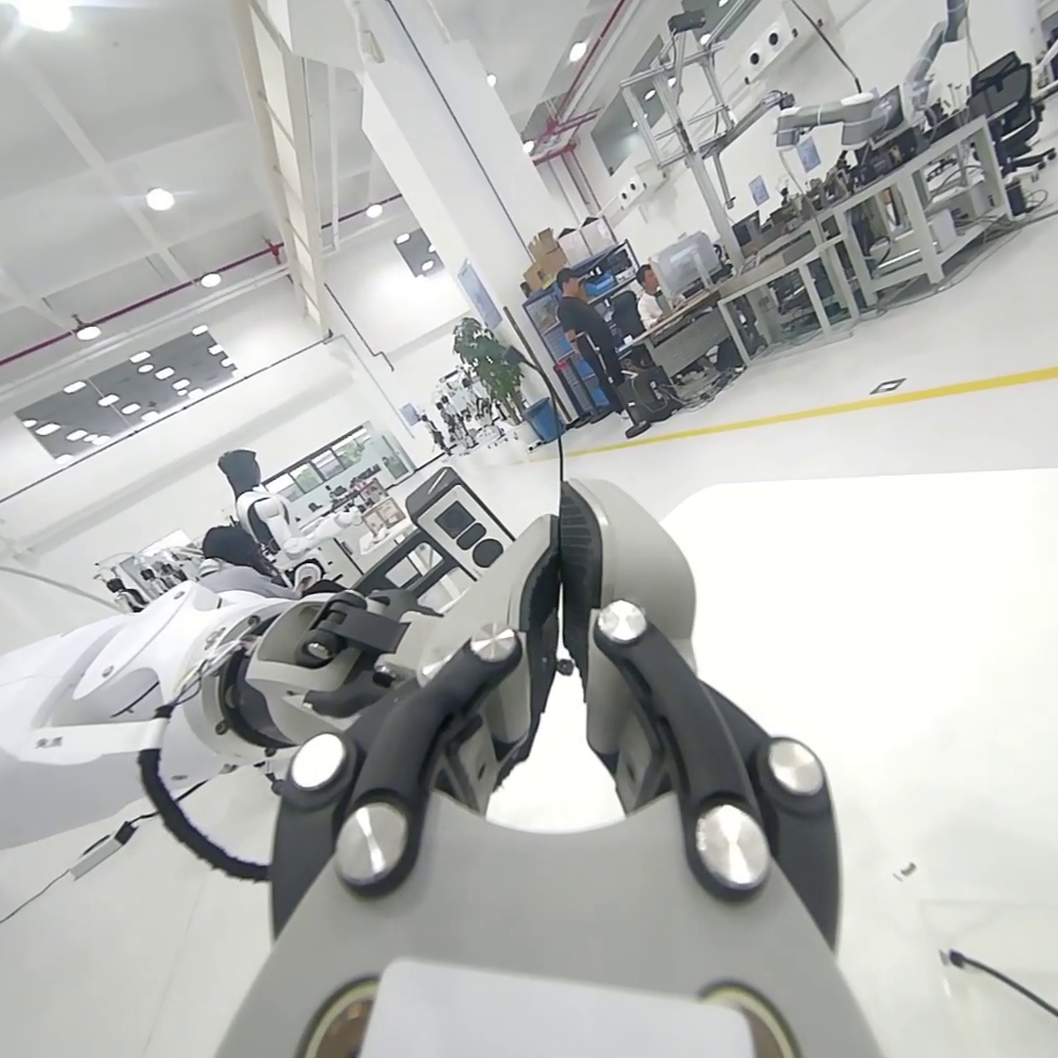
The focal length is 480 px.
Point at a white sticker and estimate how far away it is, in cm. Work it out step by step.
Location: (449, 1036)
Endpoints: (367, 1033), (749, 1033)
Size in pixels = 749 - 367 = 382 px
Physical size ≈ 3.5 cm
Depth = focal length * physical size / size in pixels = 480 * 3.5 / 382 = 4.4 cm
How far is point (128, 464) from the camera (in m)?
5.577
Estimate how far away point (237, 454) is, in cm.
273.8
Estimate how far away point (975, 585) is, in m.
0.363
